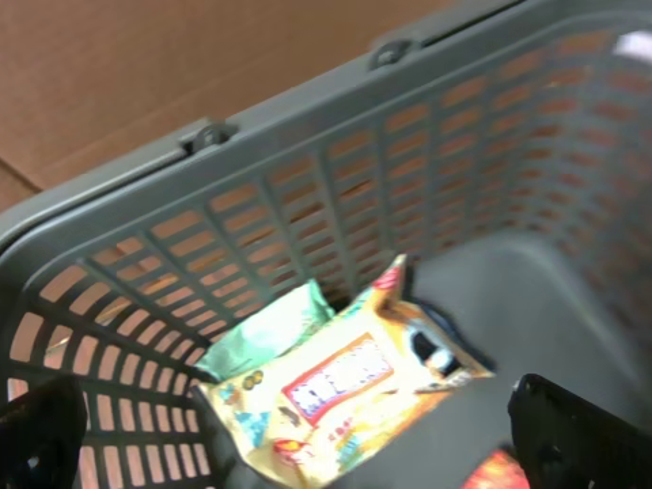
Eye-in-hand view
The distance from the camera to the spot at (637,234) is 32.9 centimetres.
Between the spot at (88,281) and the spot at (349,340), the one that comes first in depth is the spot at (88,281).
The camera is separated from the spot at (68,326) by 23.7 centimetres.
